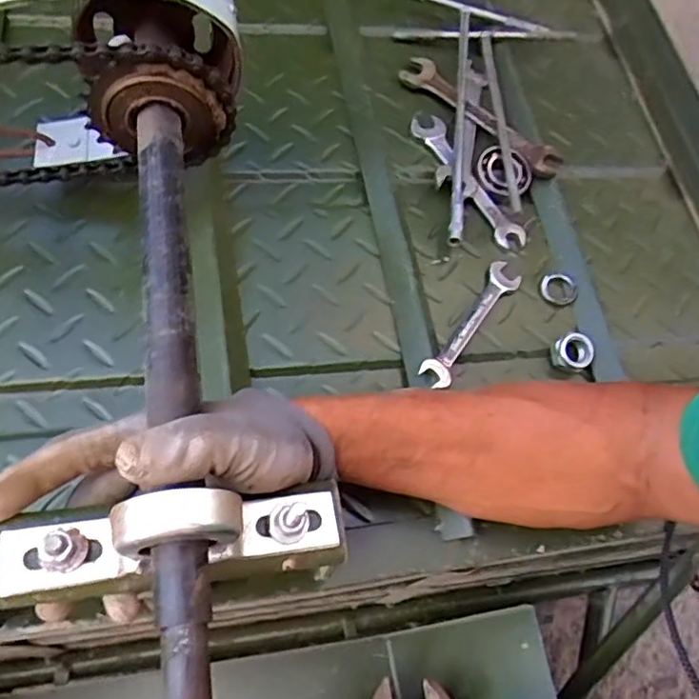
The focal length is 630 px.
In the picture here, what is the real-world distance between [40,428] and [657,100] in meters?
0.660

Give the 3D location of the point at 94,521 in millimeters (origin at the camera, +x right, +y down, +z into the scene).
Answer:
(-121, 82, 302)

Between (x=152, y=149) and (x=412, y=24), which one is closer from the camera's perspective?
(x=152, y=149)

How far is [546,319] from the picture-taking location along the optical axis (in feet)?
1.678

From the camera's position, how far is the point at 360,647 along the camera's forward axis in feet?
1.913

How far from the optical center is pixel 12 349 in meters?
0.427

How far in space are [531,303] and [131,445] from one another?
0.357 meters

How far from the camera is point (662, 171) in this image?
619 millimetres

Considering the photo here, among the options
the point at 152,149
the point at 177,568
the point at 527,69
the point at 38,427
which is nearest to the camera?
the point at 177,568

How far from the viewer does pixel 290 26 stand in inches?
24.10

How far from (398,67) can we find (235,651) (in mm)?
571

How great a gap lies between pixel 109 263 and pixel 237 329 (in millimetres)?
109

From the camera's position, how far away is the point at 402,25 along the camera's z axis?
0.637 meters

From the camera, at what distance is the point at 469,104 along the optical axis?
59.1 cm

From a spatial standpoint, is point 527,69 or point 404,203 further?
point 527,69

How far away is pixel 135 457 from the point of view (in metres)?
0.255

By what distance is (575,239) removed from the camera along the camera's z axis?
55.6cm

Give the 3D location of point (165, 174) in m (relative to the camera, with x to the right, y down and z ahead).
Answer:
(-0.101, -0.096, 0.348)

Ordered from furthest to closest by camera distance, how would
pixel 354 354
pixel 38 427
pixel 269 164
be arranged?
pixel 269 164
pixel 354 354
pixel 38 427

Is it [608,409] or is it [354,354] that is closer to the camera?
[608,409]

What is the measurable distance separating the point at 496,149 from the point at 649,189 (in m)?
0.153

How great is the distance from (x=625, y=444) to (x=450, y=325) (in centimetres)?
16.4

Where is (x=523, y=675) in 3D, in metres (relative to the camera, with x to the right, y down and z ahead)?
(0.141, 0.264, 0.514)
